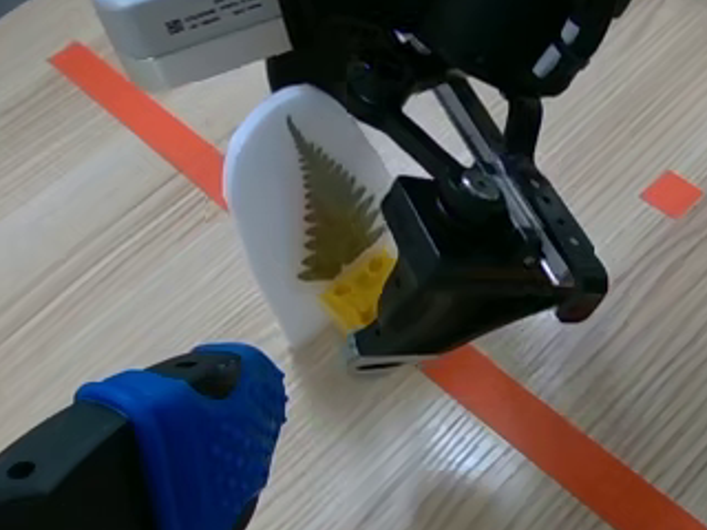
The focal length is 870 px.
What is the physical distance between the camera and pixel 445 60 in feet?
0.791

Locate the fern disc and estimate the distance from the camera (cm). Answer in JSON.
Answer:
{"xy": [310, 219], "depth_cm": 30.1}

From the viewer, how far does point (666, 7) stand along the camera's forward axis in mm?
417

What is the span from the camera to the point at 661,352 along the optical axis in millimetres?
305

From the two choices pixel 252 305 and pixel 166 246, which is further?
pixel 166 246

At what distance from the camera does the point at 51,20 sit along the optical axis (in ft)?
1.795

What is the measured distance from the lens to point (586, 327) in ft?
1.052

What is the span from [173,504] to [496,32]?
16.7 cm

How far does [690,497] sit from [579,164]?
15.9cm

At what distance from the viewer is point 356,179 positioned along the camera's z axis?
296 millimetres

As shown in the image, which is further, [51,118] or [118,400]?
[51,118]

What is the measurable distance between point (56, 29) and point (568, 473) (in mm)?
404

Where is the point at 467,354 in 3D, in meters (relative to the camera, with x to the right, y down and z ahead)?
(0.044, 0.034, 0.329)

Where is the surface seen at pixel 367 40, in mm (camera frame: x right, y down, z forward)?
(5, -60, 241)

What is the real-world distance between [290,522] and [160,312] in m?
0.121

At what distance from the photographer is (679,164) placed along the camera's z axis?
356mm

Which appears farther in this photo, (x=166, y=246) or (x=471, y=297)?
(x=166, y=246)

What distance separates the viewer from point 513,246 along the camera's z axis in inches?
8.75
